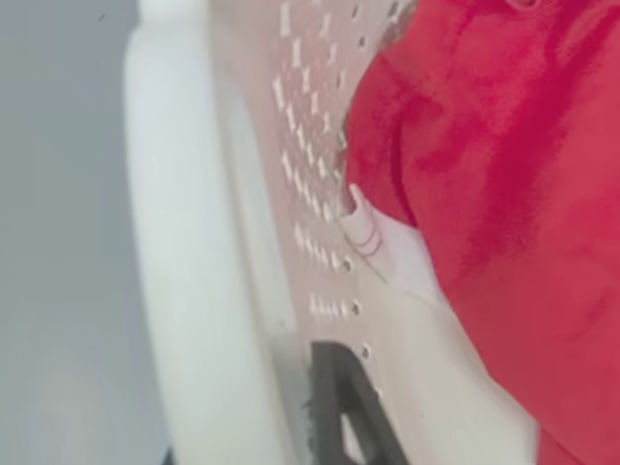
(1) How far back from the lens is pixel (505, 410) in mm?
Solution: 185 millimeters
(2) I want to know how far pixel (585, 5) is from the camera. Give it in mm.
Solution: 173 millimeters
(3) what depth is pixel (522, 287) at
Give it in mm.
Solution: 171 millimeters
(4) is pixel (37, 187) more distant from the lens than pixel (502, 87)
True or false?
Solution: True
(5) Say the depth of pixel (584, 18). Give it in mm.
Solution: 172 millimeters
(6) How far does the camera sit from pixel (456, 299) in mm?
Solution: 179 millimeters
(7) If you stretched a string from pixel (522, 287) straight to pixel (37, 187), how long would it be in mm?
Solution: 342 millimeters
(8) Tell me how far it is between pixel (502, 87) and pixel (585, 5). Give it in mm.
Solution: 26 millimeters
